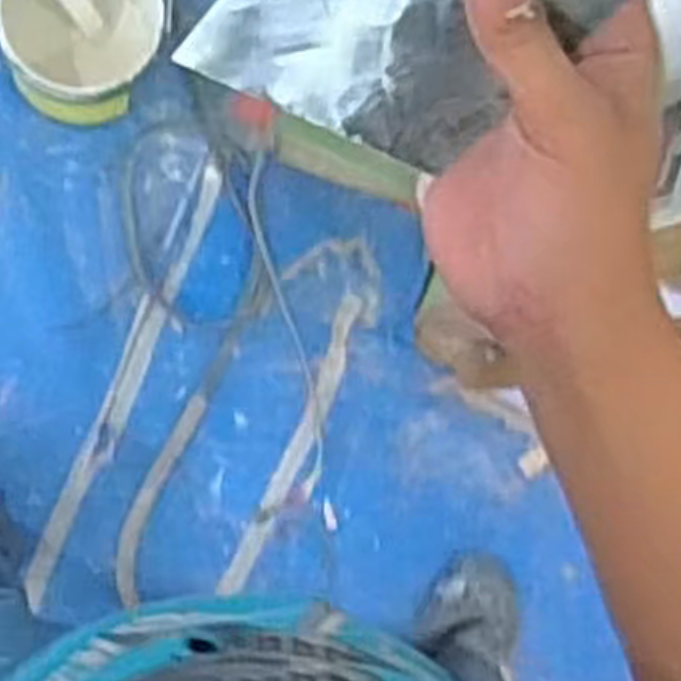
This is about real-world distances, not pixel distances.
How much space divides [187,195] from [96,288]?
15.5 centimetres

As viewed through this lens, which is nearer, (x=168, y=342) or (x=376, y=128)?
(x=376, y=128)

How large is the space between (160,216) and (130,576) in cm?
42.4

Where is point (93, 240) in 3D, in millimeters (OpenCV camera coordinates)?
(-294, -119, 1442)

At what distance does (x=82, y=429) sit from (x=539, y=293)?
1113mm

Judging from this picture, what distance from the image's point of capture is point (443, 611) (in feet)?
4.894

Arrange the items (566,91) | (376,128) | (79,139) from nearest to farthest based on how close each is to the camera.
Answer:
(566,91) → (376,128) → (79,139)

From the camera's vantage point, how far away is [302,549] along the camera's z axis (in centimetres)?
147.0

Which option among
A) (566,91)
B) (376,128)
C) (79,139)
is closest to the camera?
(566,91)

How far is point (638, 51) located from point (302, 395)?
110.6 cm

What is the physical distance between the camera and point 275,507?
146.6 centimetres

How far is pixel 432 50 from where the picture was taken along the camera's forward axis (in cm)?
39.4

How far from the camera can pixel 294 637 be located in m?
0.432

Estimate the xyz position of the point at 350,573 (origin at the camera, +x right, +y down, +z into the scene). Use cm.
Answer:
(1.1, 27.8, 148.2)

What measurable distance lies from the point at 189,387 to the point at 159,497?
0.441 feet

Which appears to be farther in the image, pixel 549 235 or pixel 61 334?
pixel 61 334

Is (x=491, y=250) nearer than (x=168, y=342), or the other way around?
(x=491, y=250)

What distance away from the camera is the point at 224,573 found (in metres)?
1.447

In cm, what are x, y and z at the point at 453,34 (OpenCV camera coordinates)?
(3.6, -9.7, 39.0)

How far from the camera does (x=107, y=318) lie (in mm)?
1447

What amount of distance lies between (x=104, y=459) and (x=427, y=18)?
1.120 metres

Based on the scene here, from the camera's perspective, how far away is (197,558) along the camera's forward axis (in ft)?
4.740

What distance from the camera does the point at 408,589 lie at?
1.504m
